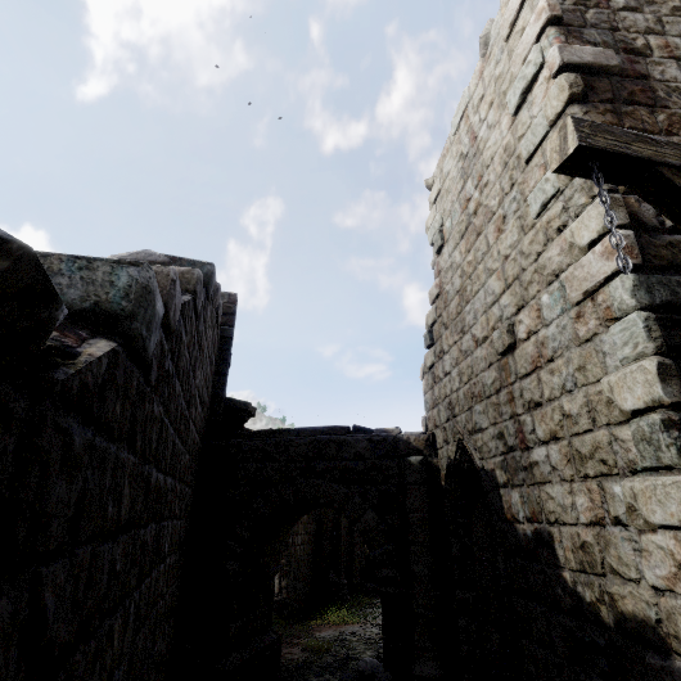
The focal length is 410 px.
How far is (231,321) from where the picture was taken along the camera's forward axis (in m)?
10.6

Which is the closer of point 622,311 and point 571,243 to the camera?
point 622,311

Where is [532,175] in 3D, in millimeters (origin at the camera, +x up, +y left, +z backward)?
(2019, -2340, -5129)

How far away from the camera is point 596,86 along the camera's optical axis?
455cm

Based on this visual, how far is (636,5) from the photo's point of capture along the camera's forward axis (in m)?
5.24

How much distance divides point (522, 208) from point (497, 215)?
68cm

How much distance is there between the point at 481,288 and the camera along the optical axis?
6.46m

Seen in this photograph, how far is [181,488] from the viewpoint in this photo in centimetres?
605

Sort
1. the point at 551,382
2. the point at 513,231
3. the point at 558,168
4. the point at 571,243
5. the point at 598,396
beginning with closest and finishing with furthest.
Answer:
the point at 558,168 → the point at 598,396 → the point at 571,243 → the point at 551,382 → the point at 513,231

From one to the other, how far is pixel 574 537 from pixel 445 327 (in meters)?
4.49

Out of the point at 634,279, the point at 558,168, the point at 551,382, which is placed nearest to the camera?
the point at 558,168

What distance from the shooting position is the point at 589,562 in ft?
12.8

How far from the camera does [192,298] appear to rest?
464 centimetres

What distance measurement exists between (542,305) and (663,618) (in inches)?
118

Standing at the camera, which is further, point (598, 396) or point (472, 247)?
point (472, 247)

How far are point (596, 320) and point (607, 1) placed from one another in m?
4.28

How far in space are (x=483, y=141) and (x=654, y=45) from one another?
218 cm

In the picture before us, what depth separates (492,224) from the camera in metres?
6.15

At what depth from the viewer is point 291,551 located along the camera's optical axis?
1650cm

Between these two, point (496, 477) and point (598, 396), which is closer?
point (598, 396)

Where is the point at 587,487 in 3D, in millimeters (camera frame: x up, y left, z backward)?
(-1394, -2330, -3947)

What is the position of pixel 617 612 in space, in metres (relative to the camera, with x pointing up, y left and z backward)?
(-2.30, -2.34, -3.53)

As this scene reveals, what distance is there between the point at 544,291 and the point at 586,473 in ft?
6.57
